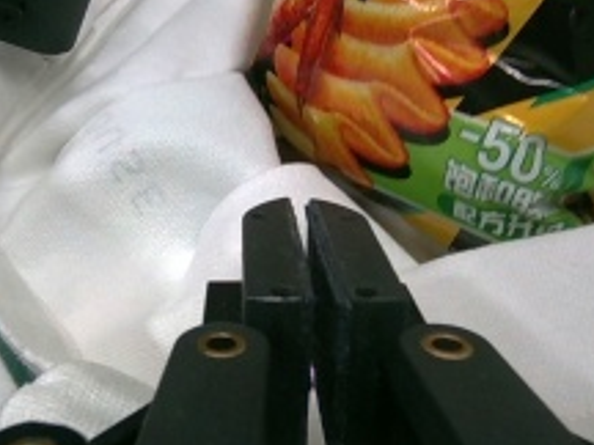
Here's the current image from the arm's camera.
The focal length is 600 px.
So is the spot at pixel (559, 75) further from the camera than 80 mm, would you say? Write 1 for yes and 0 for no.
1
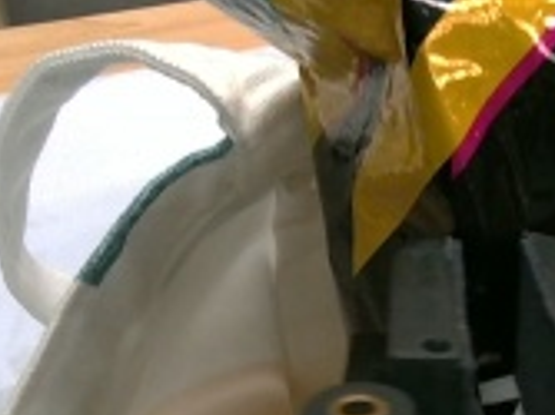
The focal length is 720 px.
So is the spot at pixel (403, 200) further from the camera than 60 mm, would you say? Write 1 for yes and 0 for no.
1
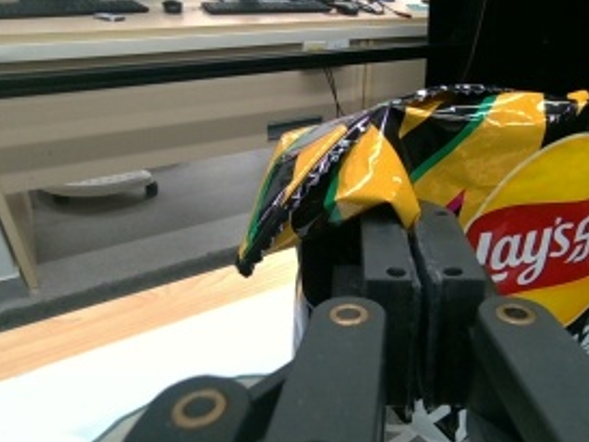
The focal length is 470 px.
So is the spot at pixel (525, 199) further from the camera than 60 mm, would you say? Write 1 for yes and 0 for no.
1
